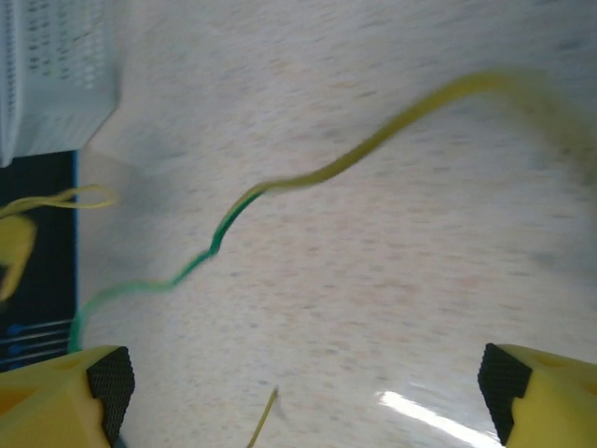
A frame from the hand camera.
Input: How far away is the white perforated plastic basket seen at column 59, row 92 from the hand's fingertips, in cm? Digits only.
Output: 43.8
